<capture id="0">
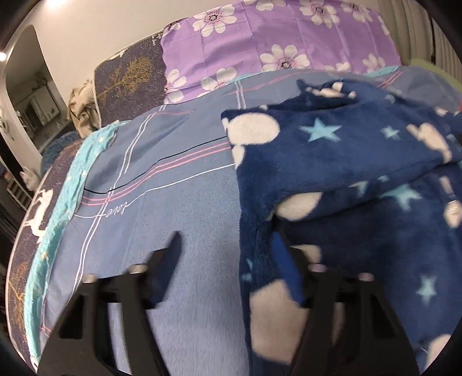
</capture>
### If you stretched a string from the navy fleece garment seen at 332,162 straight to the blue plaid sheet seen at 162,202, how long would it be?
206 mm

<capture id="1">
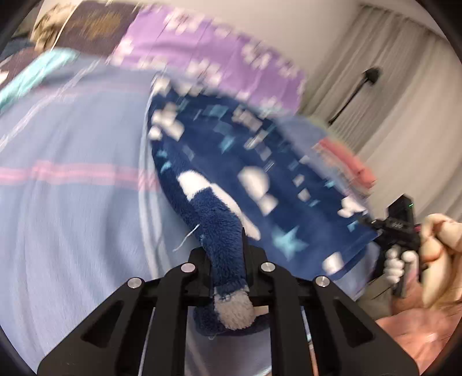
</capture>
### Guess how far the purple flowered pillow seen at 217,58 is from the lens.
915 mm

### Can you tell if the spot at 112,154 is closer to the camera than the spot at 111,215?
No

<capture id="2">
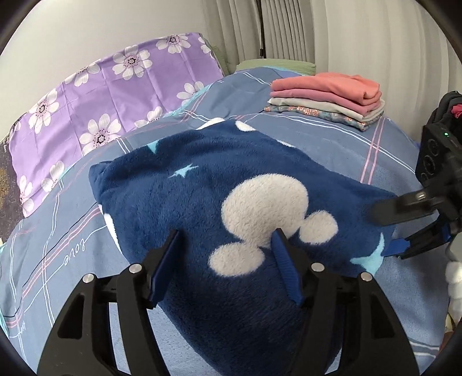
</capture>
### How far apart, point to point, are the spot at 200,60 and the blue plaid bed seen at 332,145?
1061 mm

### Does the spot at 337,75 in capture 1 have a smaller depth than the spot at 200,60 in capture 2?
No

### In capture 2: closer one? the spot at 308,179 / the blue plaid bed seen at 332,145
The spot at 308,179

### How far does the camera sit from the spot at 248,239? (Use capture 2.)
111 mm

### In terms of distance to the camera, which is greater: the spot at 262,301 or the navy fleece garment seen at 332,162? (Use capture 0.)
The navy fleece garment seen at 332,162

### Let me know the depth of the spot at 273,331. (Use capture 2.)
73 mm

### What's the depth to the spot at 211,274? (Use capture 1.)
78 mm

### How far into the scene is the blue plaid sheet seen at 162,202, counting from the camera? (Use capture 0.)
221 mm

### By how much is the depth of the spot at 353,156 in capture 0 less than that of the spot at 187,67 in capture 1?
719 mm

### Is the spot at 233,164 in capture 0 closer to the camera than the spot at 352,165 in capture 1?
Yes

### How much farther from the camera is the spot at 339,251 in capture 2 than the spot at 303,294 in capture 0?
37 mm

